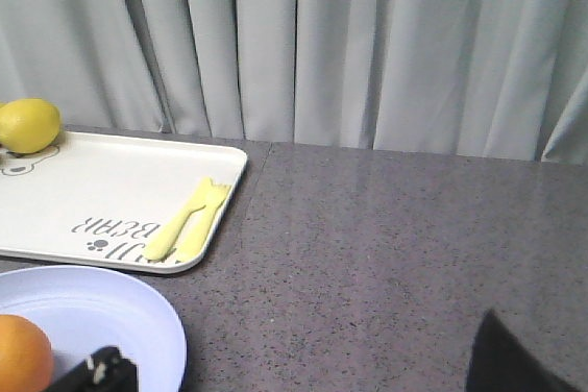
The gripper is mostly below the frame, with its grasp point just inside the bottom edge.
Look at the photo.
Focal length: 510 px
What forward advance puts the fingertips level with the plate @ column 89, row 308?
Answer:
around 27.5 cm
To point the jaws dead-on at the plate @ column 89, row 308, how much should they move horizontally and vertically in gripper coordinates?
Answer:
left by 16.8 cm, down by 13.0 cm
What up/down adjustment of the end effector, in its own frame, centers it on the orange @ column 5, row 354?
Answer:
down by 10.5 cm
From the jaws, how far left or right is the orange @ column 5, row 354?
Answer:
left by 17.6 cm
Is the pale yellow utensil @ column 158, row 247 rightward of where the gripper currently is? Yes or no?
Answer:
no
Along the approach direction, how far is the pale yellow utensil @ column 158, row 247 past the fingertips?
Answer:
around 36.3 cm
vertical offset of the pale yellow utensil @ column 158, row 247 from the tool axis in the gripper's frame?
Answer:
down by 11.2 cm
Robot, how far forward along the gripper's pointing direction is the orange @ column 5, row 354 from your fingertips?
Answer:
around 17.0 cm
